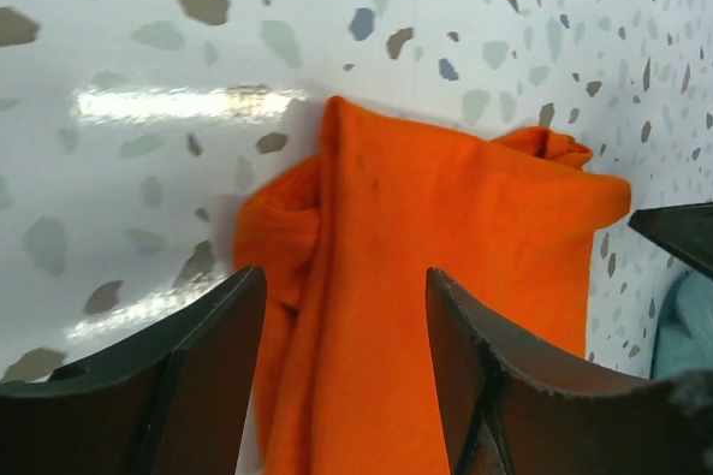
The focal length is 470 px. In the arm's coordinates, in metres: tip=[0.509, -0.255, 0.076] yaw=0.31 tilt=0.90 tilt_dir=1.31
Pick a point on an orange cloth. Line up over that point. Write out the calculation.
Orange cloth: at (398, 199)
Going straight down, the gripper lands at: (292, 251)
Gap right in the image ≈ 0.052 m
Gap up in the image ≈ 0.017 m
Image right, in the arm's axes = (cos(yaw), sin(yaw)) = (cos(0.31), sin(0.31)) = (0.952, 0.305)
Image up, in the arm's axes = (-sin(yaw), cos(yaw)) = (-0.305, 0.952)
Move = gap right × image right + gap up × image up = 0.052 × (0.952, 0.305) + 0.017 × (-0.305, 0.952) = (0.044, 0.032) m
Goal = tip + move = (0.509, -0.255) + (0.044, 0.032) = (0.553, -0.223) m
Length of the move = √(0.044² + 0.032²) = 0.054 m
Lined up to begin with (within 0.02 m)? 0.054 ≥ 0.02, so no
